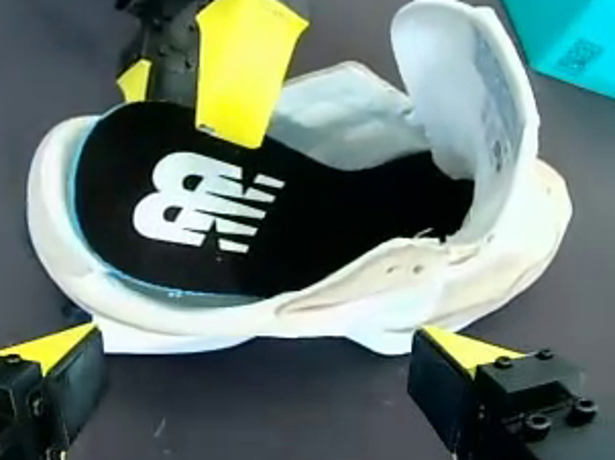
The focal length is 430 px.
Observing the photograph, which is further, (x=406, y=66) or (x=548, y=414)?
(x=406, y=66)

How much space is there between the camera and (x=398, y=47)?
137mm

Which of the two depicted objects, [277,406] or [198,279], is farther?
[277,406]

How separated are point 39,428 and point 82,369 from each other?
0.078 ft

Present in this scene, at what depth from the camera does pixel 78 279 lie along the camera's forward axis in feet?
0.40

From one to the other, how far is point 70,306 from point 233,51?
164mm

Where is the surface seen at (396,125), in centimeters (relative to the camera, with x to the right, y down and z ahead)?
(3.5, -4.0, 16.2)

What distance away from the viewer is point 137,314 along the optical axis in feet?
0.43

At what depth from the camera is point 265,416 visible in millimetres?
208

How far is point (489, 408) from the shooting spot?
0.07 m

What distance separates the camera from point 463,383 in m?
0.08

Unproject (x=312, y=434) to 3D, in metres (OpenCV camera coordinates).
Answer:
(0.005, 0.109, 0.210)

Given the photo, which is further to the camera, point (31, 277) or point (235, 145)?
point (31, 277)

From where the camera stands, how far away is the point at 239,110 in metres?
0.12

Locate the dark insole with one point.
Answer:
(233, 210)

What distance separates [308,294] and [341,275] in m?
0.01

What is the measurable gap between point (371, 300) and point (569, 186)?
26.6 cm

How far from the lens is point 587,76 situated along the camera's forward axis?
0.35 m
